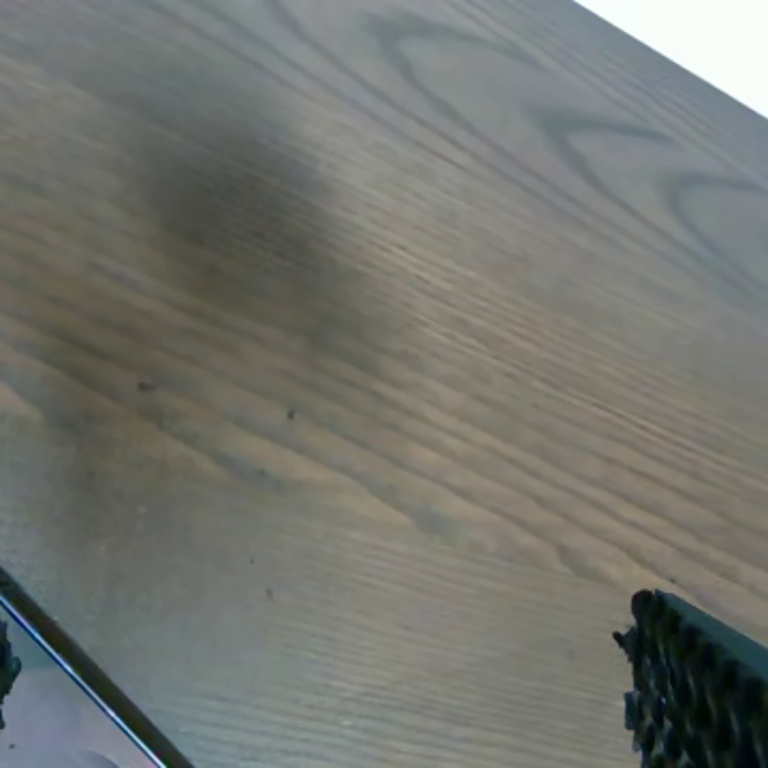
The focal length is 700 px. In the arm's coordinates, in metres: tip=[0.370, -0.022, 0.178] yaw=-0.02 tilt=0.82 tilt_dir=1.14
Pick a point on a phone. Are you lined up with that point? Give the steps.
Phone: at (73, 724)
Spot straight below the gripper: (138, 601)
Gap right in the image ~ -0.019 m
Gap up in the image ~ -0.041 m
Image right, in the arm's axes = (cos(yaw), sin(yaw)) = (cos(-0.02), sin(-0.02)) = (1.000, -0.020)
Image up, in the arm's axes = (-sin(yaw), cos(yaw)) = (0.020, 1.000)
Move = gap right * image right + gap up * image up = -0.019 * (1.000, -0.020) + (-0.041) * (0.020, 1.000) = (-0.020, -0.041) m
Target = tip + move = (0.370, -0.022) + (-0.020, -0.041) = (0.350, -0.063) m
Distance to move = sqrt((-0.020)**2 + (-0.041)**2) = 0.046 m
Lined up (within 0.02 m)? 0.046 >= 0.02, so no
